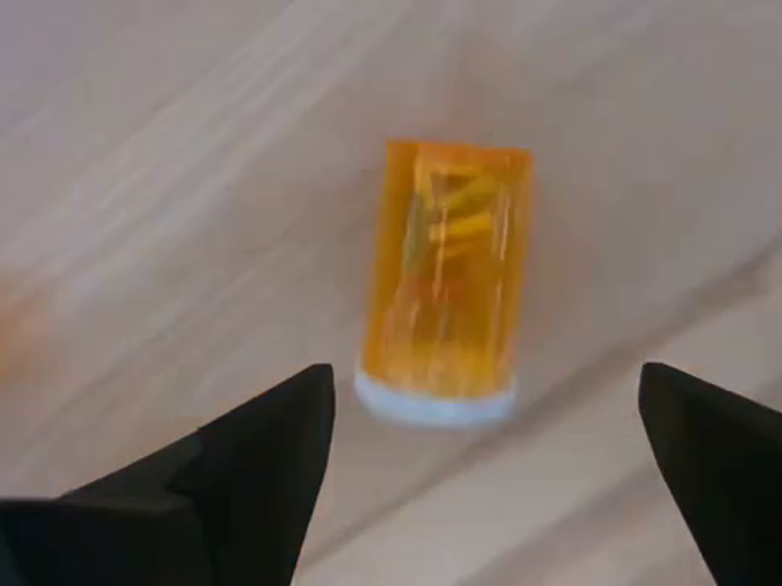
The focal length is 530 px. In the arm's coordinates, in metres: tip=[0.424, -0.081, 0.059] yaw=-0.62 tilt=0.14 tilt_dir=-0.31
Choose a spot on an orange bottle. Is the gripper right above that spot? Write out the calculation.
Orange bottle: pixel (435, 363)
Where the gripper would land: (468, 342)
Gap right in the image ≈ -0.009 m
Gap up in the image ≈ -0.004 m
Image right, in the arm's axes = (cos(yaw), sin(yaw)) = (cos(-0.62), sin(-0.62)) = (0.814, -0.581)
Image up, in the arm's axes = (-sin(yaw), cos(yaw)) = (0.581, 0.814)
Move = gap right · image right + gap up · image up = -0.009 · (0.814, -0.581) + (-0.004) · (0.581, 0.814) = (-0.010, 0.002) m
New position = tip + move = (0.424, -0.081) + (-0.010, 0.002) = (0.414, -0.079) m
Distance to move = √((-0.010)² + 0.002²) = 0.010 m
Lined up (within 0.02 m)? 0.010 < 0.02, so yes
